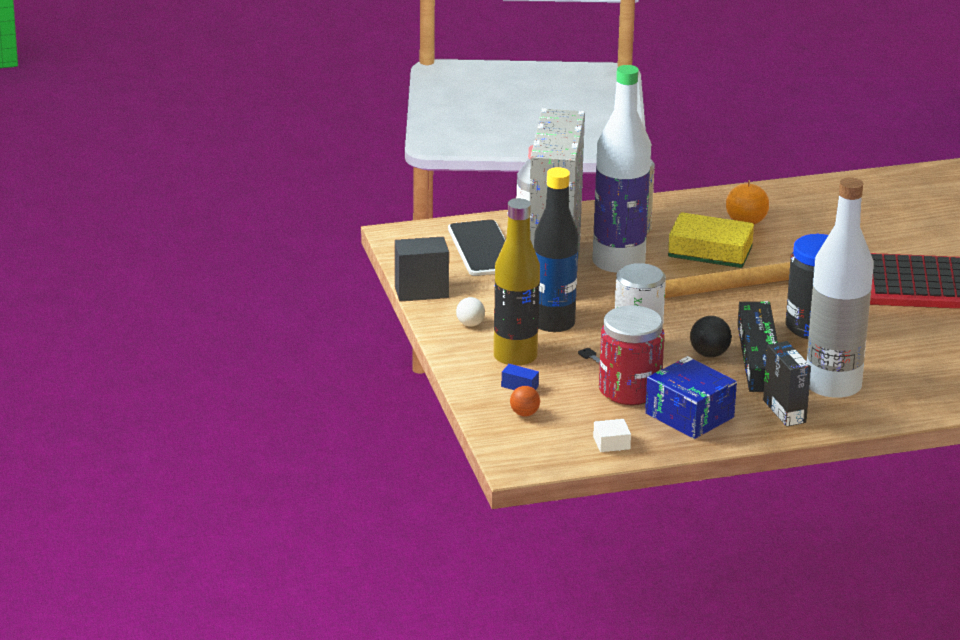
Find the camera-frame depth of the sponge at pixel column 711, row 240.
about 412 cm
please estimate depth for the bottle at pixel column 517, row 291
about 383 cm
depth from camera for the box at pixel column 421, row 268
about 401 cm
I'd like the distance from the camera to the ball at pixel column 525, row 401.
about 375 cm
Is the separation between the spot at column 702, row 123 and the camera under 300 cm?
no
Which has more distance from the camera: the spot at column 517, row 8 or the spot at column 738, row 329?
the spot at column 517, row 8
